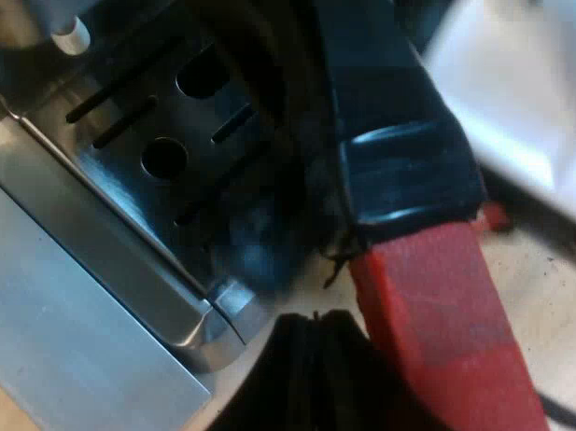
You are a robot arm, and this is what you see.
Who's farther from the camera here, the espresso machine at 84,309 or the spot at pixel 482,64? The spot at pixel 482,64
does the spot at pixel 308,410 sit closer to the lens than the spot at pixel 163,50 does Yes
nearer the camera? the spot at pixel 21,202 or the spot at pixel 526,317 The spot at pixel 21,202
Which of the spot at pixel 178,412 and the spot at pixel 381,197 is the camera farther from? The spot at pixel 178,412
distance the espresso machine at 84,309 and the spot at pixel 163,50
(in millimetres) 117 millimetres
